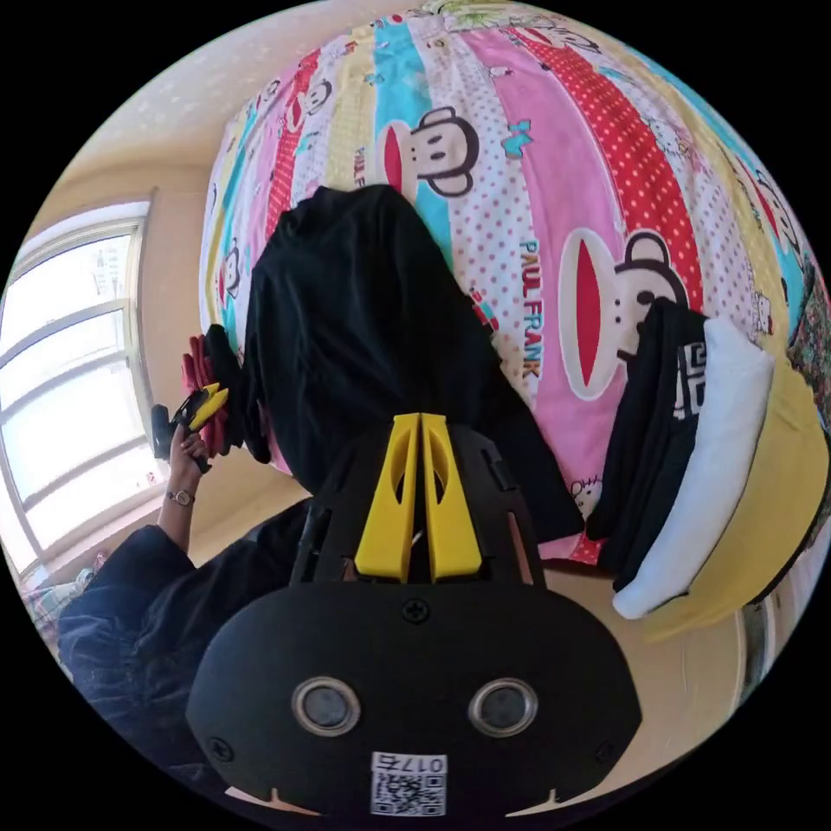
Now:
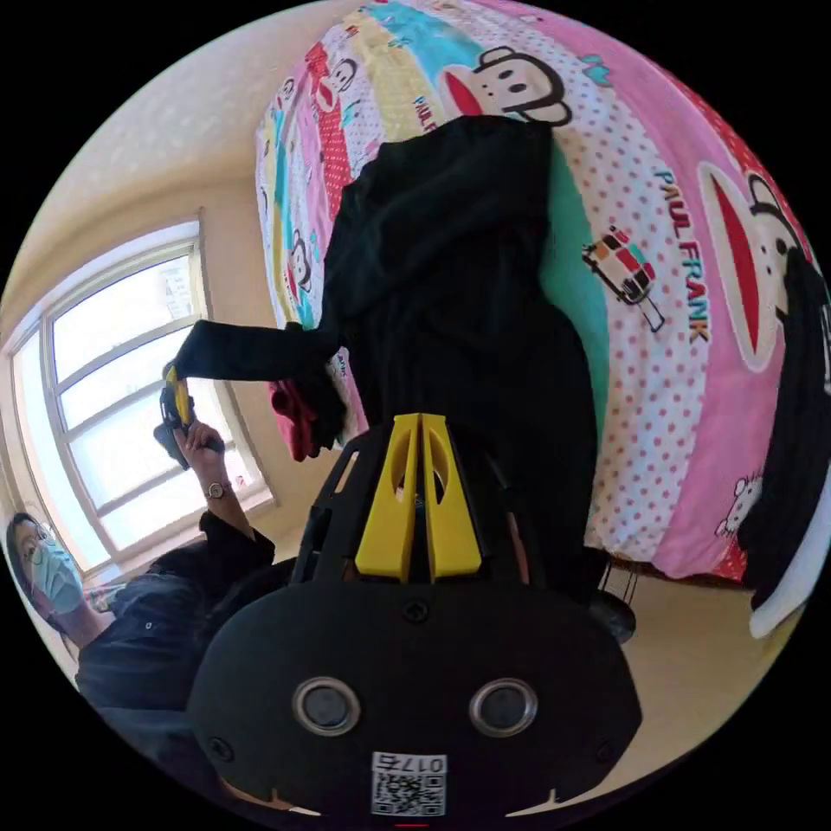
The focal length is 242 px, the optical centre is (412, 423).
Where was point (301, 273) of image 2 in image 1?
[231, 280]
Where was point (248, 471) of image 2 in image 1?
[160, 470]
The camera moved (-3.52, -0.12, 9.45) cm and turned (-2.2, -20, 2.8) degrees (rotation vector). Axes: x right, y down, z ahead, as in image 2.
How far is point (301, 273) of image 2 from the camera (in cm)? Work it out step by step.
Match in image 1: (231, 280)
Lens distortion: too large to triangulate
Estimated depth ≈ 57.3 cm
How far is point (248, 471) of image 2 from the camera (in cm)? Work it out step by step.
Match in image 1: (160, 470)
Lens distortion: too large to triangulate
Estimated depth ≈ 128.3 cm
